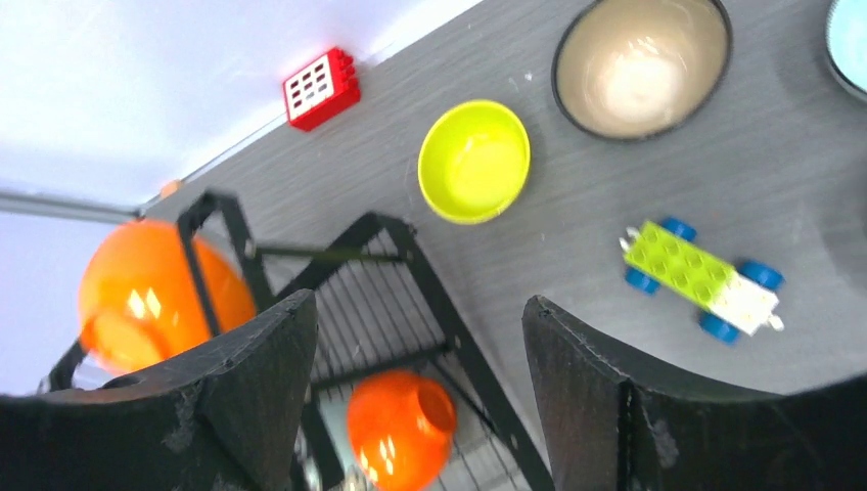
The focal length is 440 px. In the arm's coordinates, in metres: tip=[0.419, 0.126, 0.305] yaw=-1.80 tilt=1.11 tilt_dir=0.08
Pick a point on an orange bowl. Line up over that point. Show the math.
Orange bowl: at (402, 418)
Going straight down, the gripper lands at: (592, 310)
Offset right in the image ≈ -0.141 m
Offset up in the image ≈ -0.090 m
Image right, in the arm's axes = (cos(yaw), sin(yaw)) = (cos(-1.80), sin(-1.80)) = (-0.227, -0.974)
Image up, in the arm's axes = (-sin(yaw), cos(yaw)) = (0.974, -0.227)
Move = offset right × image right + offset up × image up = -0.141 × (-0.227, -0.974) + (-0.090) × (0.974, -0.227) = (-0.056, 0.158) m
New position = tip + move = (0.419, 0.126) + (-0.056, 0.158) = (0.363, 0.284) m
Distance to move = √((-0.056)² + 0.158²) = 0.168 m
Already lined up (within 0.02 m)? 0.168 ≥ 0.02, so no
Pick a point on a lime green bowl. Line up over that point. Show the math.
Lime green bowl: at (473, 155)
Going straight down, the gripper lands at: (592, 310)
Offset right in the image ≈ -0.104 m
Offset up in the image ≈ 0.157 m
Image right, in the arm's axes = (cos(yaw), sin(yaw)) = (cos(-1.80), sin(-1.80)) = (-0.227, -0.974)
Image up, in the arm's axes = (-sin(yaw), cos(yaw)) = (0.974, -0.227)
Move = offset right × image right + offset up × image up = -0.104 × (-0.227, -0.974) + 0.157 × (0.974, -0.227) = (0.177, 0.066) m
New position = tip + move = (0.419, 0.126) + (0.177, 0.066) = (0.596, 0.192) m
Distance to move = √(0.177² + 0.066²) = 0.189 m
Already lined up (within 0.02 m)? 0.189 ≥ 0.02, so no
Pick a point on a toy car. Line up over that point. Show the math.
Toy car: at (732, 294)
Going straight down, the gripper lands at: (592, 310)
Offset right in the image ≈ 0.104 m
Offset up in the image ≈ 0.012 m
Image right, in the arm's axes = (cos(yaw), sin(yaw)) = (cos(-1.80), sin(-1.80)) = (-0.227, -0.974)
Image up, in the arm's axes = (-sin(yaw), cos(yaw)) = (0.974, -0.227)
Move = offset right × image right + offset up × image up = 0.104 × (-0.227, -0.974) + 0.012 × (0.974, -0.227) = (-0.012, -0.104) m
New position = tip + move = (0.419, 0.126) + (-0.012, -0.104) = (0.407, 0.022) m
Distance to move = √((-0.012)² + (-0.104)²) = 0.105 m
Already lined up (within 0.02 m)? 0.105 ≥ 0.02, so no
